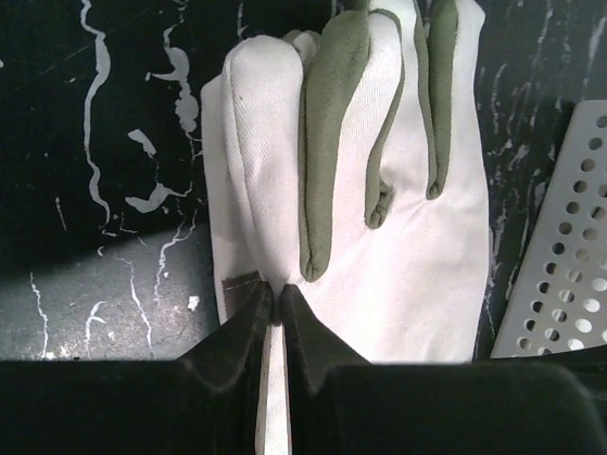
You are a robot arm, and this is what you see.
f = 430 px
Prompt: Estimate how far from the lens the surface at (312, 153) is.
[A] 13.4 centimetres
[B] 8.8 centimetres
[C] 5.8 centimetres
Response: A

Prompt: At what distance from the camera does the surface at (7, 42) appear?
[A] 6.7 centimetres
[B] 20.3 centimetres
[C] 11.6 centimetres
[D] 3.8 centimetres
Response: C

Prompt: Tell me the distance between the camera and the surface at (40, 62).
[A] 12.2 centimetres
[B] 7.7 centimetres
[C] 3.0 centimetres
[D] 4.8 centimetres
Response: A

